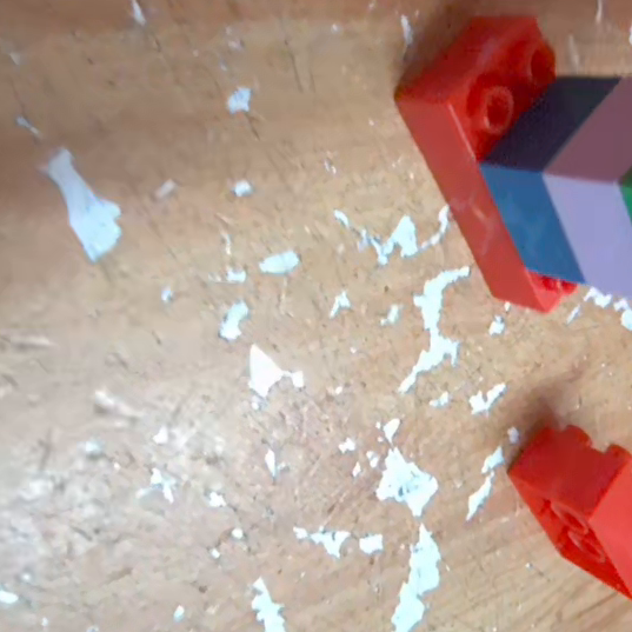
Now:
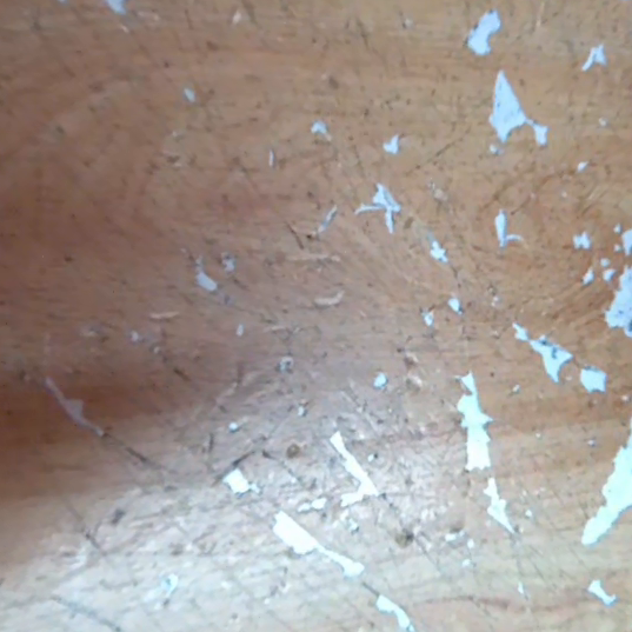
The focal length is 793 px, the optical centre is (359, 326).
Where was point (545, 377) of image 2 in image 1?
[328, 557]
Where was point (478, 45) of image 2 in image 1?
[230, 332]
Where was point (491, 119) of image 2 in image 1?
[250, 384]
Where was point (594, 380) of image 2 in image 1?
[373, 543]
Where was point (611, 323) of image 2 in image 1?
[382, 496]
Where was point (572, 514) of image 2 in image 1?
out of view
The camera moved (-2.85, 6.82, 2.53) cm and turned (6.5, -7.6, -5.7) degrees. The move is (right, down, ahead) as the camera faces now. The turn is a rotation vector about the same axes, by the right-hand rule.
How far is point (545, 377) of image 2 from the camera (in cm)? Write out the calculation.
Same point in image 1: (328, 557)
Lens distortion: small, but non-square pixels can throw off triangulation
Depth ≈ 17.1 cm
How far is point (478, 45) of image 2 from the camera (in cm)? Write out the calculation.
Same point in image 1: (230, 332)
Lens distortion: small, but non-square pixels can throw off triangulation
Depth ≈ 14.8 cm
